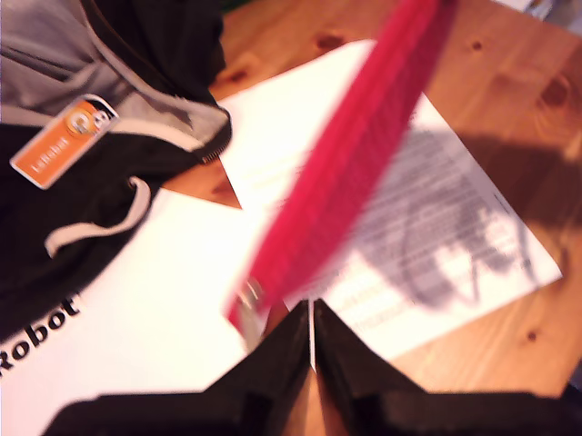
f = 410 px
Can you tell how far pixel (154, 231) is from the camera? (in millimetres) 374
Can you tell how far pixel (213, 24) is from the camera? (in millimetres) 390
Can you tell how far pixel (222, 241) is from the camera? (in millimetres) 363
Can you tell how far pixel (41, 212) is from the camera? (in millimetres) 380
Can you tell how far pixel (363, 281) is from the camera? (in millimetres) 337
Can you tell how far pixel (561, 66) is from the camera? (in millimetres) 413
